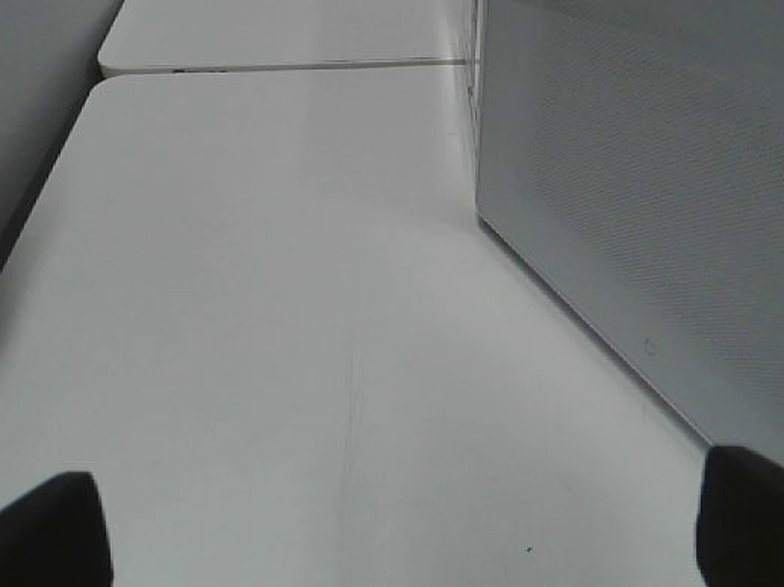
Operator: Looking at the gripper, is the microwave at x=683, y=198 off to its left or its right?
Robot: right
Operator: After going 10 cm forward, am I still short of the microwave at x=683, y=198? Return a boolean.
Robot: true
Operator: What vertical correction in the tool frame aligns the tool tip with the microwave at x=683, y=198?
Robot: 0.5 cm up
